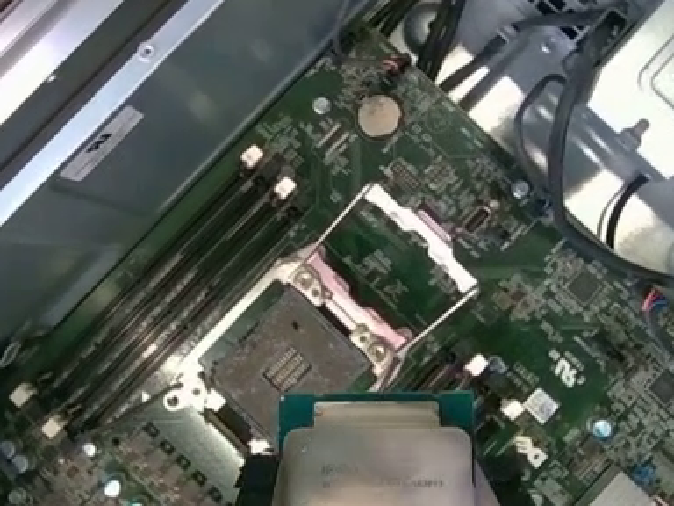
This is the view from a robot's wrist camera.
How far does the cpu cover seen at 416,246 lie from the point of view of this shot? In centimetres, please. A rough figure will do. Approximately 32 cm.
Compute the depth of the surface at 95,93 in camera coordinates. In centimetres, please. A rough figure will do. The depth is 18 cm.
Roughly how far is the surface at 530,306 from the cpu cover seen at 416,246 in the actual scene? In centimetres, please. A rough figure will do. Around 6 cm, point to point.
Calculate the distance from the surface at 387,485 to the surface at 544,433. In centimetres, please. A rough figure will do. About 19 cm, straight-line.
